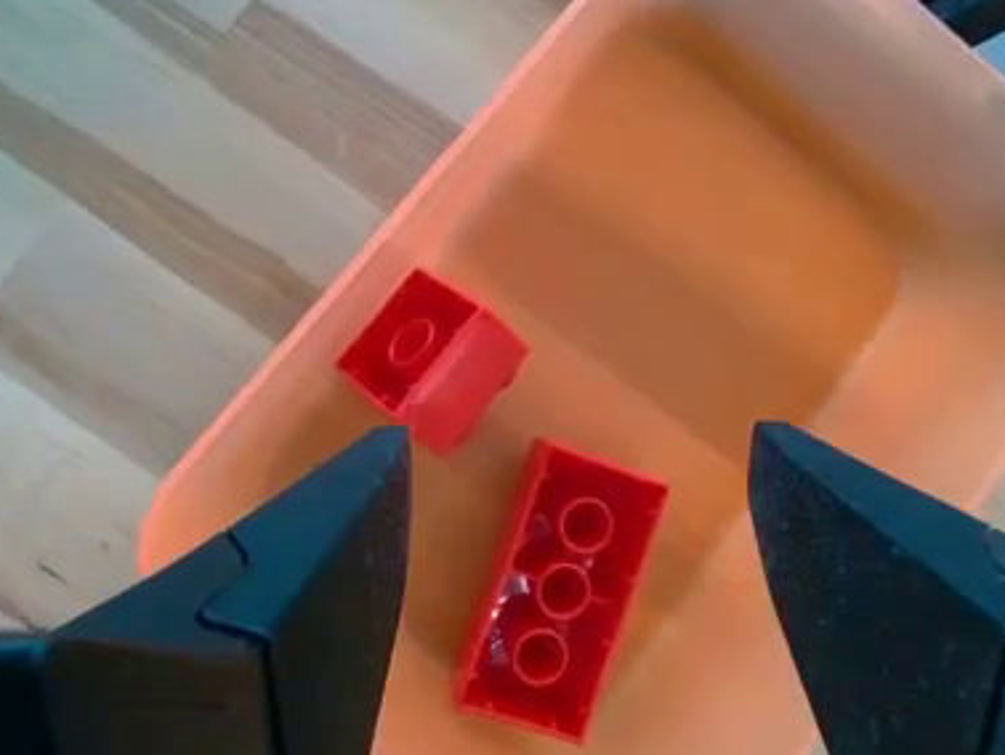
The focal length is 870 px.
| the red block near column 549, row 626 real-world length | 6.5 cm |
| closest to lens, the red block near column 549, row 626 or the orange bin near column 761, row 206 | The red block |
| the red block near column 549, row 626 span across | 3.2 cm |
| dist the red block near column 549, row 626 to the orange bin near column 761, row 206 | 12.6 cm |
